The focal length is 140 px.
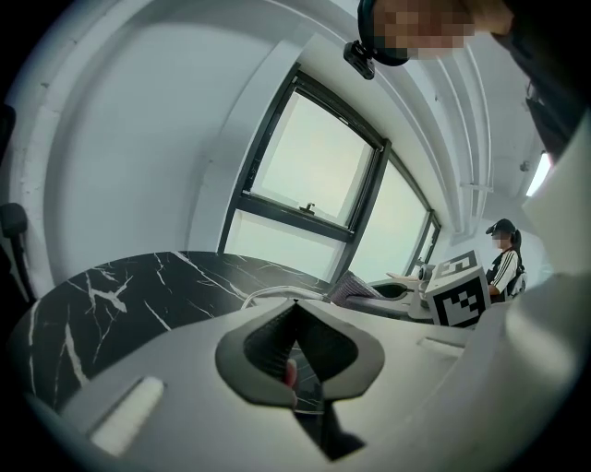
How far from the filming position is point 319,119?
753mm

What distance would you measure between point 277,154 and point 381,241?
4.229 ft

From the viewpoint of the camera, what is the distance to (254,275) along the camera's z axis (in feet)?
1.27

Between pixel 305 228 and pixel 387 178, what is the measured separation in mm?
976

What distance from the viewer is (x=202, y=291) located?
0.793 ft

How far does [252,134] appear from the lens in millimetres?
364

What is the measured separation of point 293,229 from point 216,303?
0.70m

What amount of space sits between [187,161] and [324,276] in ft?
3.77

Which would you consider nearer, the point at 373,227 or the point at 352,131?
the point at 352,131

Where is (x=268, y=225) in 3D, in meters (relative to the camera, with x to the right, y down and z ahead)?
(-0.159, -0.046, 0.824)

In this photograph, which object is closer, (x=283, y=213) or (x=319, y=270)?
(x=283, y=213)

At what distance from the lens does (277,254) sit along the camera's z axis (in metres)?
0.91

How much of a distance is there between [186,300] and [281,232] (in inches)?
27.21

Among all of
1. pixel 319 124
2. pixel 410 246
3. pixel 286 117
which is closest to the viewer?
pixel 286 117

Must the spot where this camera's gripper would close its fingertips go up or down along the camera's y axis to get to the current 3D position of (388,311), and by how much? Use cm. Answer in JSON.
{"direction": "down", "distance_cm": 4.8}

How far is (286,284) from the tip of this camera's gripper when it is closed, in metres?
0.31

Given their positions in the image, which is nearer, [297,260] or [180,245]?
[180,245]

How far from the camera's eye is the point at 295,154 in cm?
78.1

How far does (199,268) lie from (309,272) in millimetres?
861

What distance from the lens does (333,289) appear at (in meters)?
0.23

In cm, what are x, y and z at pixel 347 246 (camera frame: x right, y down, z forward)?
(41.7, 10.7, 105.7)

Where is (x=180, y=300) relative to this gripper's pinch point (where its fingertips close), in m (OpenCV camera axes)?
(-0.211, 0.068, 0.082)

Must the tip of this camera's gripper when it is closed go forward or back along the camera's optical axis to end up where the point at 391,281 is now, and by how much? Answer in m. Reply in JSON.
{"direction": "forward", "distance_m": 0.086}

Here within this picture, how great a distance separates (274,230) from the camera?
33.42 inches

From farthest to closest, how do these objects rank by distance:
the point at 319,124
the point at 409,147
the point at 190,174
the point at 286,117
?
the point at 409,147 > the point at 319,124 > the point at 286,117 > the point at 190,174

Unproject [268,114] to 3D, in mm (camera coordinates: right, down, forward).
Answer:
(-132, -591, 564)

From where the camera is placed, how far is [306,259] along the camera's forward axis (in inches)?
39.75
